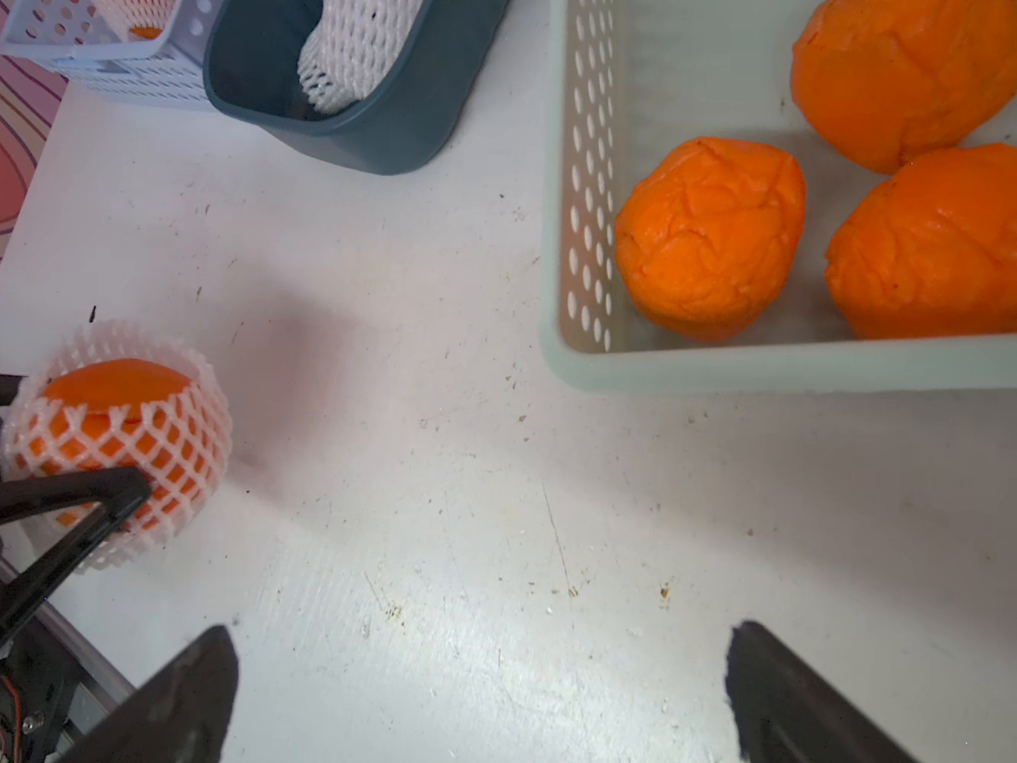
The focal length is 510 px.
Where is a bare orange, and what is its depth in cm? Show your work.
Position in the image: (711, 222)
Endpoints: (623, 207), (791, 261)
Size in pixels = √((791 - 623)² + (261 - 207)²) = 176 px
True size ≈ 5.9 cm
Depth = focal length · true size / size in pixels = 510 · 5.9 / 176 = 17.1 cm
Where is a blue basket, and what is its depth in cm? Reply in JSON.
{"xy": [387, 133], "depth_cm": 26.8}
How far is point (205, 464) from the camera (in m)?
0.235
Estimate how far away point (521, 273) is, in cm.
26.5
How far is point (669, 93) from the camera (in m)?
0.247
